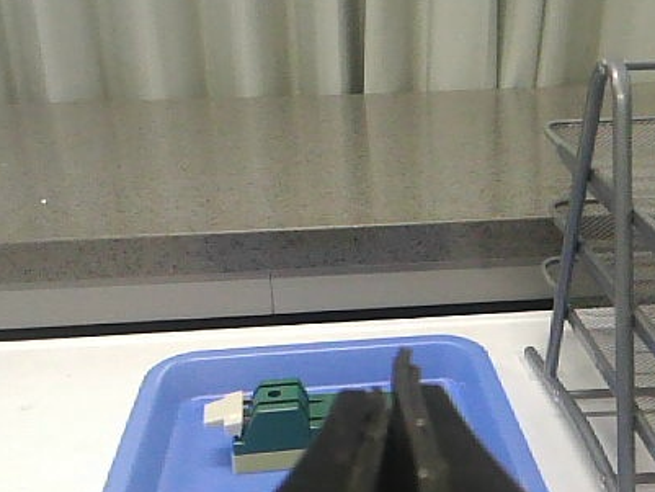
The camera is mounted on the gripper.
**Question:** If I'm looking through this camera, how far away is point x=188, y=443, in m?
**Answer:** Estimated at 0.586 metres.

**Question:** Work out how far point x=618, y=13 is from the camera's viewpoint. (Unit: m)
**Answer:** Around 1.313 metres.

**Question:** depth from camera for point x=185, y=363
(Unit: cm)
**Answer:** Maybe 64.2 centimetres.

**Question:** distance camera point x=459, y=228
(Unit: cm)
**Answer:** About 72.8 centimetres from the camera.

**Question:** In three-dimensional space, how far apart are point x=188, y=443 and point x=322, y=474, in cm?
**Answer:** That's roughly 52.2 centimetres.

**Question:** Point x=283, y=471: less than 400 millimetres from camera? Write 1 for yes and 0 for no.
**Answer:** 0

